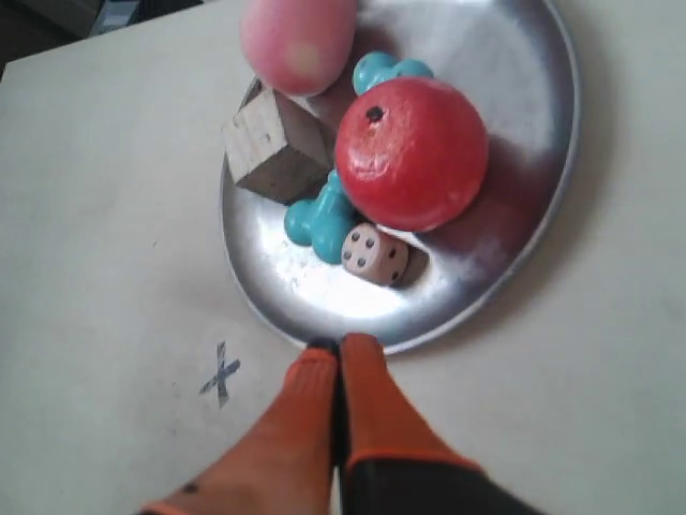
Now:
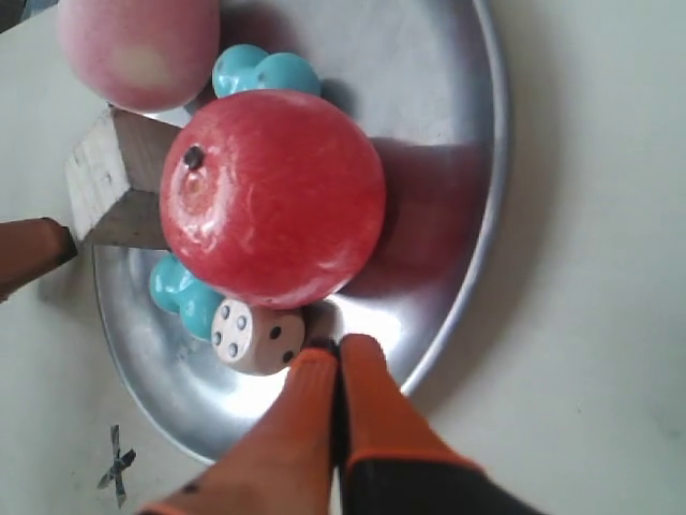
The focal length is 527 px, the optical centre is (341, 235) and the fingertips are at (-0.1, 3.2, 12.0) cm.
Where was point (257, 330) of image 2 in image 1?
[383, 248]
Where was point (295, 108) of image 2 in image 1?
[445, 90]
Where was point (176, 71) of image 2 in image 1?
[324, 67]
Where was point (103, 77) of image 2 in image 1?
[275, 65]
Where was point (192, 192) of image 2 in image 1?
[370, 137]
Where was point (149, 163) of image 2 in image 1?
[296, 130]
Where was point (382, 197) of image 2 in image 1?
[484, 167]
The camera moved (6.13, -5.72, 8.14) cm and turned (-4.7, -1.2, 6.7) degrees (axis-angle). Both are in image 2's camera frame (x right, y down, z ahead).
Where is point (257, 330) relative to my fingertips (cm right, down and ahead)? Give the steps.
Same point in image 1: (383, 248)
Lens distortion: small
With the camera's turn undone = (383, 248) rotated by (4.7, 1.2, -6.7) degrees = (393, 199)
Disparity in x = 393 − 257 = 136 px
Pixels from centre = 393 − 341 = 52 px
Depth = (focal length × move right − pixels from centre × move ahead) / disparity = (527 × 6.13 − 52 × 8.14) / 136 = (3230.51 − 423.28) / 136 = 2807.23 / 136 = 20.6 cm
Right of the camera = (x − centre x) × depth / focal length = (257 − 341) × 20.6 / 527 = -3.3 cm
Down from the camera = (y − centre y) × depth / focal length = (330 − 235) × 20.6 / 527 = 3.7 cm
Offset = (right, down, depth) − fingertips = (-3.3, 3.7, 20.6) − (-0.1, 3.2, 12.0) = (-3.2, 0.5, 8.6) cm
Between the fingers? no
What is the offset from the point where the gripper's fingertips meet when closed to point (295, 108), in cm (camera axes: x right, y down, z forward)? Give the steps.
Same point in image 1: (445, 90)
Lens distortion: small
With the camera's turn undone = (445, 90) rotated by (4.7, 1.2, -6.7) degrees = (439, 29)
Disparity in x = 439 − 295 = 144 px
Pixels from centre = 439 − 341 = 98 px
Depth = (focal length × move right − pixels from centre × move ahead) / disparity = (527 × 6.13 − 98 × 8.14) / 144 = (3230.51 − 797.72) / 144 = 2432.79 / 144 = 16.9 cm
Right of the camera = (x − centre x) × depth / focal length = (295 − 341) × 16.9 / 527 = -1.5 cm
Down from the camera = (y − centre y) × depth / focal length = (108 − 235) × 16.9 / 527 = -4.1 cm
Offset = (right, down, depth) − fingertips = (-1.5, -4.1, 16.9) − (-0.1, 3.2, 12.0) = (-1.4, -7.3, 4.9) cm
Between the fingers? no
